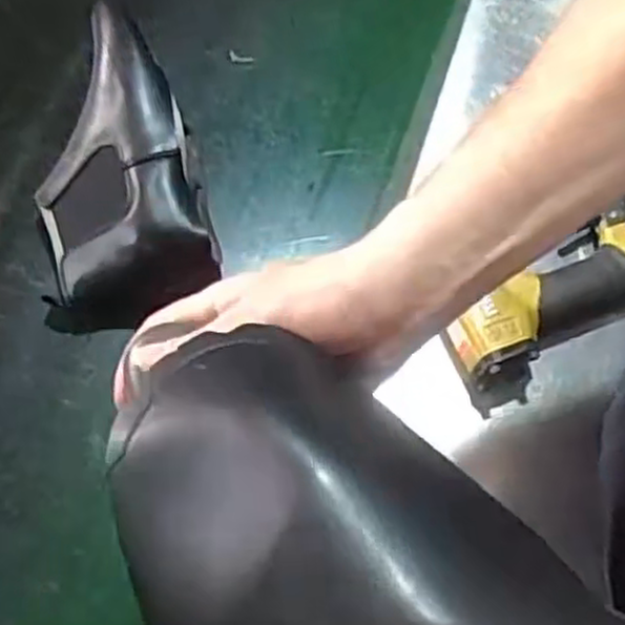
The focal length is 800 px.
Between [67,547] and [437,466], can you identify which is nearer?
[437,466]

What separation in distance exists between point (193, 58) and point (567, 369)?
45.4 centimetres

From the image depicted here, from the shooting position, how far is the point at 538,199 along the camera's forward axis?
37.1 centimetres

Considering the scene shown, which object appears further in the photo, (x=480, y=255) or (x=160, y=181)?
(x=160, y=181)

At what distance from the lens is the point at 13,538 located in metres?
0.572

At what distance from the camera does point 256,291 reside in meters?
0.358

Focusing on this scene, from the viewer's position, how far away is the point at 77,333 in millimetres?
659

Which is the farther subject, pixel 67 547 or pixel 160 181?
pixel 160 181

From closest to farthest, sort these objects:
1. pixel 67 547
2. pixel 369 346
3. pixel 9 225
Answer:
1. pixel 369 346
2. pixel 67 547
3. pixel 9 225

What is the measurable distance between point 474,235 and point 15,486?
415 millimetres

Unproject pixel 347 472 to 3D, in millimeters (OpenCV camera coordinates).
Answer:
(12, 57, 285)

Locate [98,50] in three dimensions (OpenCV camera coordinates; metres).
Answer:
(-0.180, -0.219, 0.670)

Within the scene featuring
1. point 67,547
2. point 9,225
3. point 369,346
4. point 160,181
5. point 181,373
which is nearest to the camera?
point 181,373

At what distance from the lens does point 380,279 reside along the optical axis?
1.165ft

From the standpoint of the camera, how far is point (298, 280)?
354 millimetres

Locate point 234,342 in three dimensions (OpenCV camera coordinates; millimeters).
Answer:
(-32, 13, 328)

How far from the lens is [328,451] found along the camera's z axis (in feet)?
0.953

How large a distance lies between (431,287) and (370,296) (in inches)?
1.24

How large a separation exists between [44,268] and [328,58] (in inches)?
14.00

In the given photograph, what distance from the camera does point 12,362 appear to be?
64.4 centimetres

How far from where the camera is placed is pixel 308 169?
737 millimetres

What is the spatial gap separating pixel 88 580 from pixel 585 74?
44.7 centimetres

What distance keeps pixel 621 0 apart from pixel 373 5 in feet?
2.091
